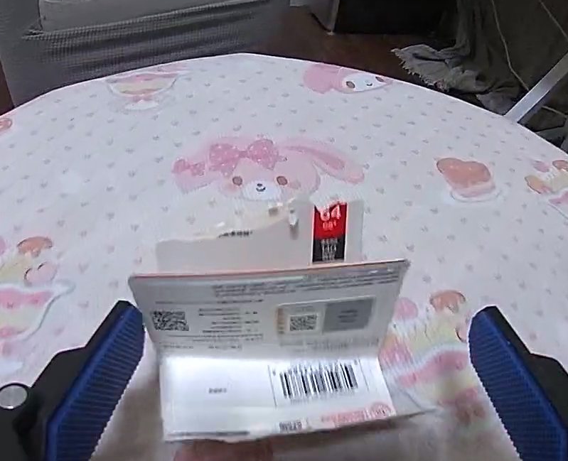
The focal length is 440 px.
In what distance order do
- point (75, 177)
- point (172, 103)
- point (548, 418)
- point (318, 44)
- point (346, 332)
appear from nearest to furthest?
point (548, 418) → point (346, 332) → point (75, 177) → point (172, 103) → point (318, 44)

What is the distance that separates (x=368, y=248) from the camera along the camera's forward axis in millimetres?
176

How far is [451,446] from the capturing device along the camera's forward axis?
12.7 cm

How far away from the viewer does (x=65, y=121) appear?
0.20 meters

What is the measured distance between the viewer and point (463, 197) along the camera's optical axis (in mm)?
200

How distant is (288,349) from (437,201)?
10.6 centimetres

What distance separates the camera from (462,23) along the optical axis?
1.34 meters

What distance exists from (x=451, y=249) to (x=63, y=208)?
0.17 meters

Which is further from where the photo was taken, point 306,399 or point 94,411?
point 306,399

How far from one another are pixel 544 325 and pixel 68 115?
0.827 feet

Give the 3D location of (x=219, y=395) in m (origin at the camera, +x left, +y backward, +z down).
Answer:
(0.021, -0.133, 0.053)

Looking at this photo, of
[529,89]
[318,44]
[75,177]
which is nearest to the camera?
[75,177]

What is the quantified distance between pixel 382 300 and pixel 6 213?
15.9 centimetres

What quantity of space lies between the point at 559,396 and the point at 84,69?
94.3 centimetres

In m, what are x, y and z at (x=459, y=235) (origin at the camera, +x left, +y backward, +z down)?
(-0.078, -0.185, 0.003)

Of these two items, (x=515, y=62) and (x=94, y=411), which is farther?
(x=515, y=62)

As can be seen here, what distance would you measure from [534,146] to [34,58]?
87.5 cm

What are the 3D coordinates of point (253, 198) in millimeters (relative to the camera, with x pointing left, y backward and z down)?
(13, -187, -14)

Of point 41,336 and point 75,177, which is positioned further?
point 75,177

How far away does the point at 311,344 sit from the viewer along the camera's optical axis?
13.7 centimetres

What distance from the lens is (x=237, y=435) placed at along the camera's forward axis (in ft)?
0.41

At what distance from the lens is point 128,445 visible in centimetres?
11.8

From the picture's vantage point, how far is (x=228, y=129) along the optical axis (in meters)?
0.21
